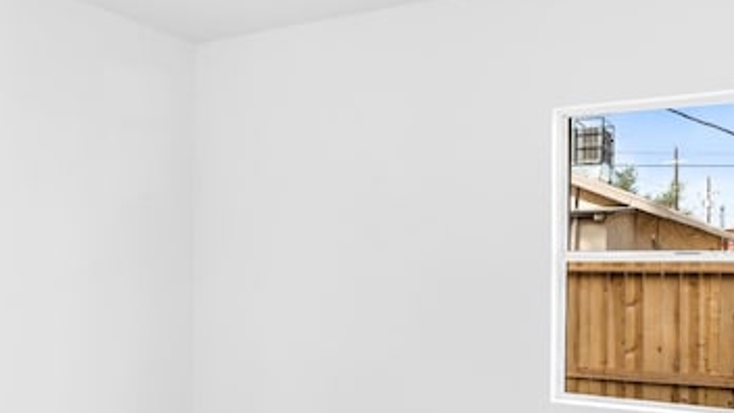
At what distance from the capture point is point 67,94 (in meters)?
3.56

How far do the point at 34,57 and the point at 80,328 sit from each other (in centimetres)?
127

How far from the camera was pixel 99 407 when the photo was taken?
363 centimetres

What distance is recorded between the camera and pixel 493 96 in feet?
11.2

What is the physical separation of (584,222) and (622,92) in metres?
0.57

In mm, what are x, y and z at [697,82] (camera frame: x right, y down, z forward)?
(1311, -487, 2987)

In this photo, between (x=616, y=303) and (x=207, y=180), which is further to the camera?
(x=207, y=180)

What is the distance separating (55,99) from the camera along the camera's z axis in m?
3.50

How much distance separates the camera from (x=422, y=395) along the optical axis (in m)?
3.47

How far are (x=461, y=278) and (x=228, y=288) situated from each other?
4.60 ft

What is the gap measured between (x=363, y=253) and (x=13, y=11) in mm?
1907

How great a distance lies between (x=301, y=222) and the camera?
3898 mm

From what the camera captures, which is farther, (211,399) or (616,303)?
(211,399)

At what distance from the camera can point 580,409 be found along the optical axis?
3095 millimetres

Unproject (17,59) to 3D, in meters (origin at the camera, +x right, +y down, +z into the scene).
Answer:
(-1.54, -0.64, 3.35)

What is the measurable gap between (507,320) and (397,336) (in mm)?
570

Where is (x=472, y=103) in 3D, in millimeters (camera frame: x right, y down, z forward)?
(483, -468, 3451)

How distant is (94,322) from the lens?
11.9ft

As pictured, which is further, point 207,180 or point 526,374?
point 207,180

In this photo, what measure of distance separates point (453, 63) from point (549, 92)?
488 mm

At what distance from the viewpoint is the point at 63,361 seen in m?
3.47
